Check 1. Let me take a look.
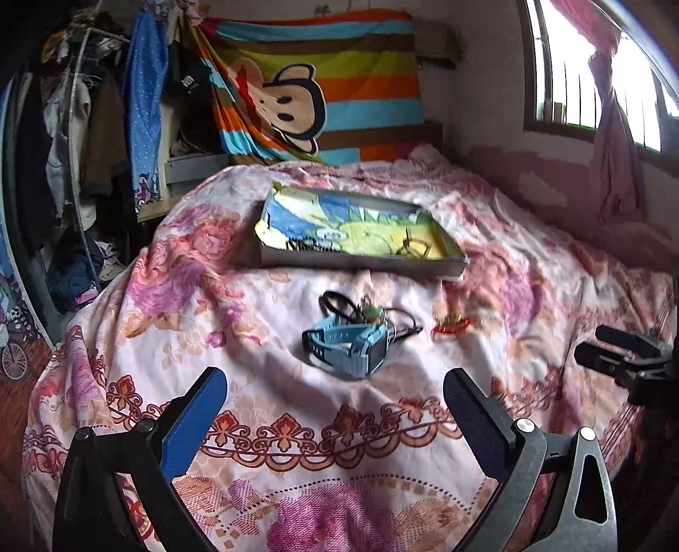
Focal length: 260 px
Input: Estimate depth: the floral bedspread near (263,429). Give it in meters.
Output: Estimated at 0.178 m.
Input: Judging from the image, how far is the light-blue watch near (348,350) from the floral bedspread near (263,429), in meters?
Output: Approximately 0.097 m.
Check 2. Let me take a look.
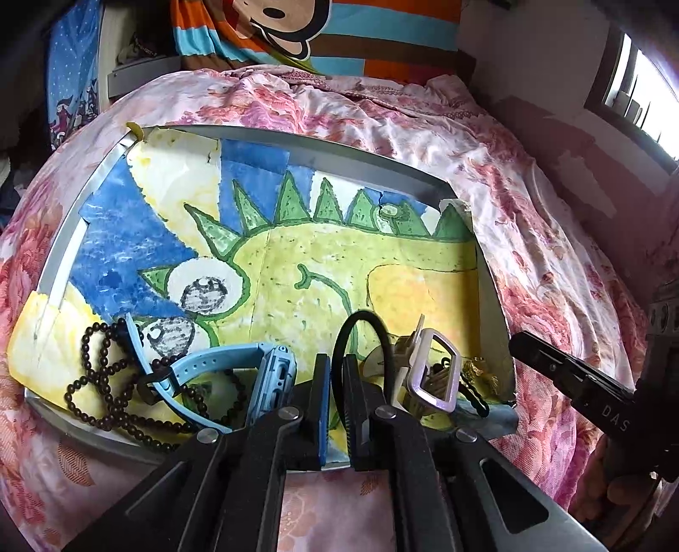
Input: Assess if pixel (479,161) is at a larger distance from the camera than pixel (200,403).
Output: yes
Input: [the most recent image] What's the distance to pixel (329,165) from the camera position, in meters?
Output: Roughly 0.234 m from the viewpoint.
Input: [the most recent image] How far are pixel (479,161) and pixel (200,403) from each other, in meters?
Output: Around 0.786 m, point to point.
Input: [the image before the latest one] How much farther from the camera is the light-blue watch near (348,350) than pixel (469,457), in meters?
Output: by 0.092 m
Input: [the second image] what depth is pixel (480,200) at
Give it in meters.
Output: Somewhere near 0.398 m.
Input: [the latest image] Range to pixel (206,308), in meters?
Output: Roughly 0.153 m from the viewpoint.
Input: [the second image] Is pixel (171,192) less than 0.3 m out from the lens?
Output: yes
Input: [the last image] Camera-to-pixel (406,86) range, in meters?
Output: I'd say 0.956 m.
